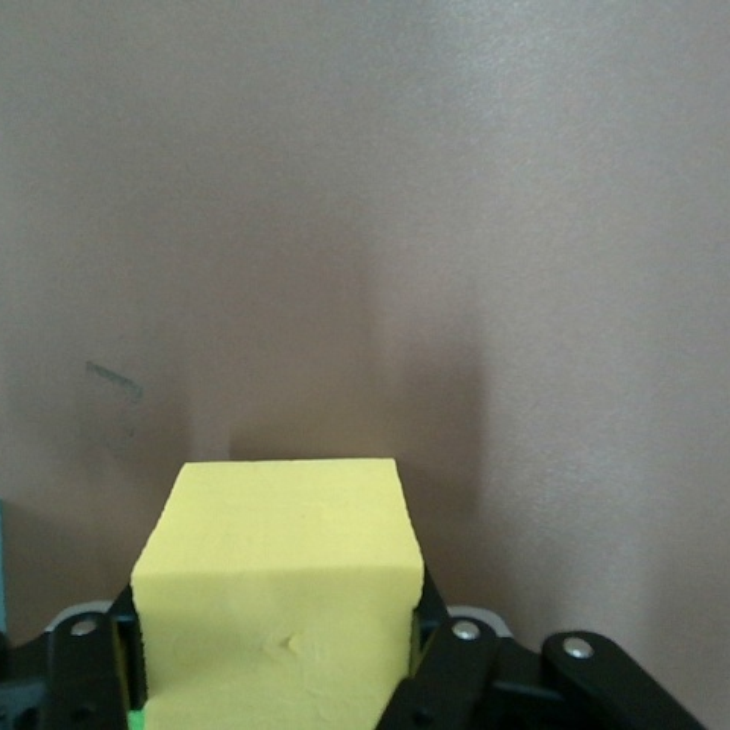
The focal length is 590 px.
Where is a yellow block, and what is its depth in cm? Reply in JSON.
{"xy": [277, 578], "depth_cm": 11.8}
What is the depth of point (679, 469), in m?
0.165
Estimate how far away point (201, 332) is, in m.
0.177
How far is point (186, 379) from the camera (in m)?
0.180
